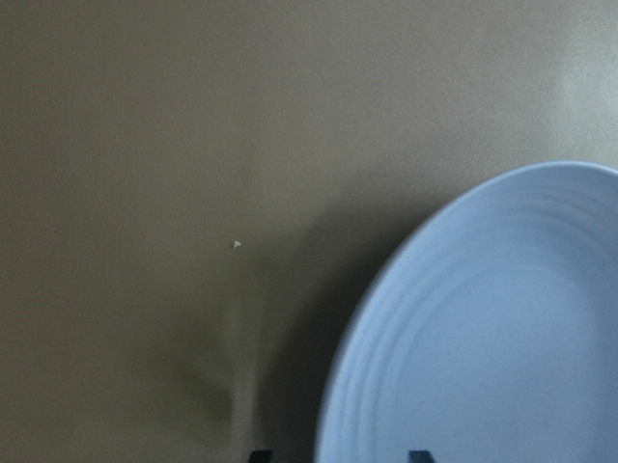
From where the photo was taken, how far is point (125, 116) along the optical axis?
0.148 m

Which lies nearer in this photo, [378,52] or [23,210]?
[23,210]

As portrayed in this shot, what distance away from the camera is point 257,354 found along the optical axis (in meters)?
0.168

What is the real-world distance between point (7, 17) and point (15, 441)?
131 millimetres

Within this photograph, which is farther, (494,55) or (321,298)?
(494,55)

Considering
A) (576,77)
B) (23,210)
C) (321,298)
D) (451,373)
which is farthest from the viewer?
(576,77)

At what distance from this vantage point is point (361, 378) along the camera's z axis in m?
0.179

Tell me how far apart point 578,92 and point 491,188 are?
84 mm

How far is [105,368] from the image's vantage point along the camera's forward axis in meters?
0.150

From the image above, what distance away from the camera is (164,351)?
0.513 feet

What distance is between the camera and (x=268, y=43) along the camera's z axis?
0.164 meters

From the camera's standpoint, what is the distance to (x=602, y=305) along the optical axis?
229 millimetres

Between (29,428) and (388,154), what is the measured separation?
6.30 inches

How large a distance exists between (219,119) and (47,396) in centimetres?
10.8

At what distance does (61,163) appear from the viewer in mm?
142

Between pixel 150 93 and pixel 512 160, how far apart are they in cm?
15.9

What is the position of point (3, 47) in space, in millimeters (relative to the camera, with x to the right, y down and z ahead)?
(-93, -57, 135)

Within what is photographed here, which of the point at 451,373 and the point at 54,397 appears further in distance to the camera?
the point at 451,373

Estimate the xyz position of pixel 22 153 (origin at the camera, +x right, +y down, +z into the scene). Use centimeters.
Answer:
(-8.9, -2.5, 13.8)

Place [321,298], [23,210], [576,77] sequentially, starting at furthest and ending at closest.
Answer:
[576,77], [321,298], [23,210]

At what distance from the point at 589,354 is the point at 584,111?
0.404 feet

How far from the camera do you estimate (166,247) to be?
15.5cm

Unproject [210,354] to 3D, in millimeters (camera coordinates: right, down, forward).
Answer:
(-36, 44, 162)
